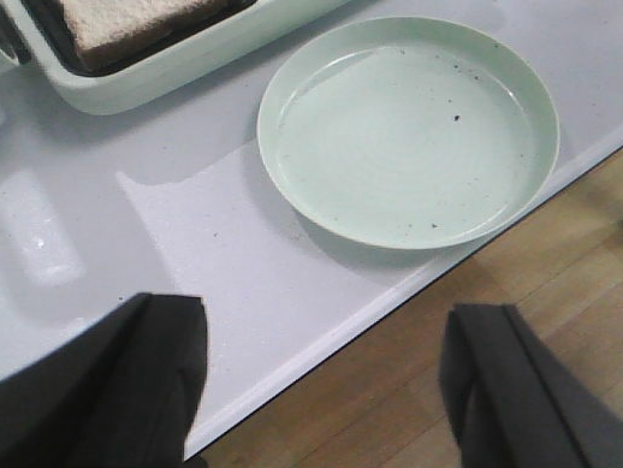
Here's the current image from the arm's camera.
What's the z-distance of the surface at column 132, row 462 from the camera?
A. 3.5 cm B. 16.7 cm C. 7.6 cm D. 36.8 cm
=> C. 7.6 cm
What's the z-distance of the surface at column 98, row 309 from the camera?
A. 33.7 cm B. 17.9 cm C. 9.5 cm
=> A. 33.7 cm
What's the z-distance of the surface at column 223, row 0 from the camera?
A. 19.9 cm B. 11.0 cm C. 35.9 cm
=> C. 35.9 cm
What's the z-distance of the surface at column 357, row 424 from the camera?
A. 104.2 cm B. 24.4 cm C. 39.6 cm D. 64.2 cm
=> A. 104.2 cm
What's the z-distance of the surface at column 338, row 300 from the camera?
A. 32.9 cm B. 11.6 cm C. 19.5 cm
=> A. 32.9 cm
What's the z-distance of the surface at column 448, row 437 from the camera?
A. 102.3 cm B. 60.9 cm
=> A. 102.3 cm
